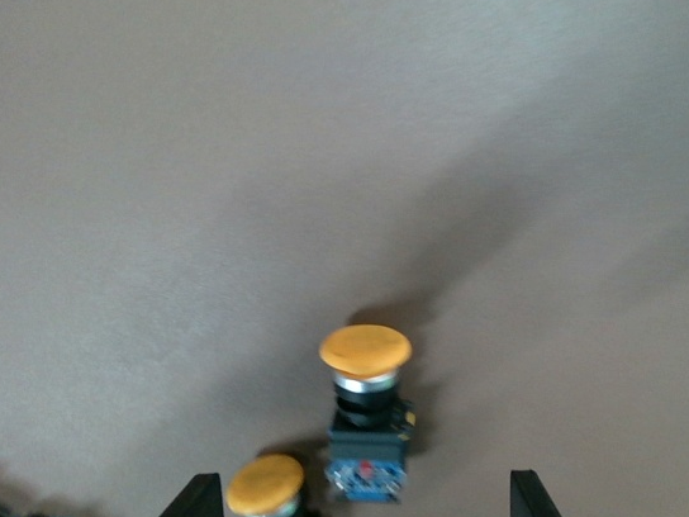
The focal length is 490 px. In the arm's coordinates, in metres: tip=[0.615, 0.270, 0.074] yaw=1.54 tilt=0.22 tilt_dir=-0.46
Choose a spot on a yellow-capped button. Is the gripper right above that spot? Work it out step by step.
Yellow-capped button: at (364, 351)
Spot straight below the gripper: (384, 399)
Error right in the image ≈ -0.009 m
Error up in the image ≈ 0.022 m
Image right, in the arm's axes = (cos(yaw), sin(yaw)) = (cos(1.54), sin(1.54)) = (0.031, 1.000)
Image up, in the arm's axes = (-sin(yaw), cos(yaw)) = (-1.000, 0.031)
Move = error right × image right + error up × image up = -0.009 × (0.031, 1.000) + 0.022 × (-1.000, 0.031) = (-0.022, -0.008) m
Target = tip + move = (0.615, 0.270) + (-0.022, -0.008) = (0.593, 0.262) m
Length of the move = √((-0.022)² + (-0.008)²) = 0.023 m
Lined up (within 0.02 m)? 0.023 ≥ 0.02, so no
